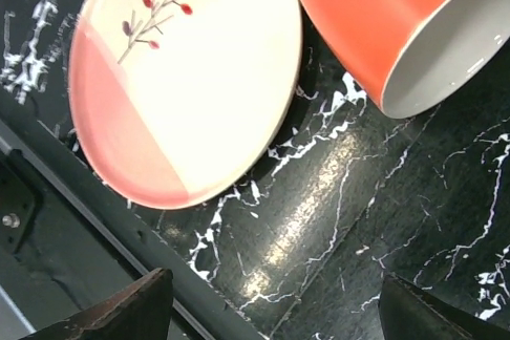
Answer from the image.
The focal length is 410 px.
Query: Based on the image, should the gripper go right or left to steer clear of the orange mug?
Result: left
Query: Which way along the image's horizontal axis does the orange mug need to go to meet the pink plate at (x=185, y=61)? Reply with left or right.
Result: left
Query: Would the fingertips stop short of being level with the pink plate at (x=185, y=61) if the gripper moved 100 mm the way it points?
Result: yes
Query: Using the orange mug as the baseline, is the pink plate at (x=185, y=61) closer to the camera or farther from it?
Result: farther
